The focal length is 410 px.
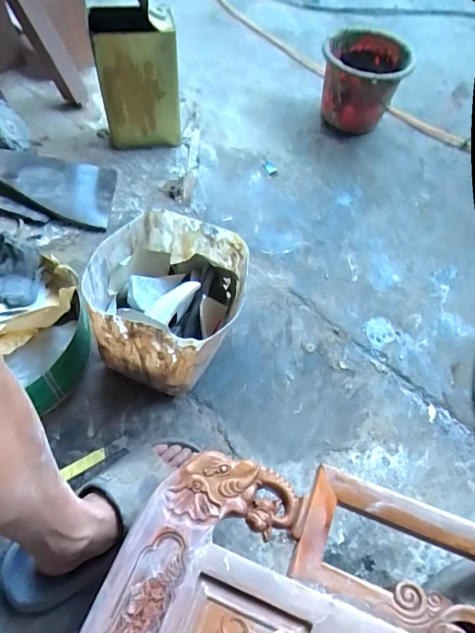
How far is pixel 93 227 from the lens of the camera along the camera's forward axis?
0.83 meters

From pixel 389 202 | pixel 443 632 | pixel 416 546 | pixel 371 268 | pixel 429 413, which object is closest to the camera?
pixel 443 632

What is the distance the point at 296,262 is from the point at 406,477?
1.453 ft

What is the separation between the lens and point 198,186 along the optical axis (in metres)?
0.91

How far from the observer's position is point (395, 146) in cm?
102.8

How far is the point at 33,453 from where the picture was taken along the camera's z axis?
346 mm

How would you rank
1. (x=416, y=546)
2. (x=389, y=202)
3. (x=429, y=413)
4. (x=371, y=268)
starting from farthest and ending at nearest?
(x=389, y=202)
(x=371, y=268)
(x=429, y=413)
(x=416, y=546)

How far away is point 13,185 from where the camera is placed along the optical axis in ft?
2.73

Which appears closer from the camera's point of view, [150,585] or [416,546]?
[150,585]

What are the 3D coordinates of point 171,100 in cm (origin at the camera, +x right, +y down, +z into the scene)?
(-13.6, -44.5, 84.7)

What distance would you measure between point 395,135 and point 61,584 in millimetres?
1134

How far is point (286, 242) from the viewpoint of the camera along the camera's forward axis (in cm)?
87.3

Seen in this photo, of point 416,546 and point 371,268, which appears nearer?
point 416,546

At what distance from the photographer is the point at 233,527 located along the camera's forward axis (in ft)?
1.89

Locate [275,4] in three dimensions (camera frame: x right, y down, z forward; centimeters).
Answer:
(11.7, -95.1, 125.6)

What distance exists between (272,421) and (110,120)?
728mm

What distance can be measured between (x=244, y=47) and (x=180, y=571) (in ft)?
3.98

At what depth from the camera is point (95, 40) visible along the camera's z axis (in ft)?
2.48

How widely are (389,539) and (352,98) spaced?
895mm

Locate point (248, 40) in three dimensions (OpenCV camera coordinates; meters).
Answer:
(0.031, -0.759, 1.133)

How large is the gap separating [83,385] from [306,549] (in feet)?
1.36

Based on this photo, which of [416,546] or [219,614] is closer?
[219,614]

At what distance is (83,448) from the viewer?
60.8 cm
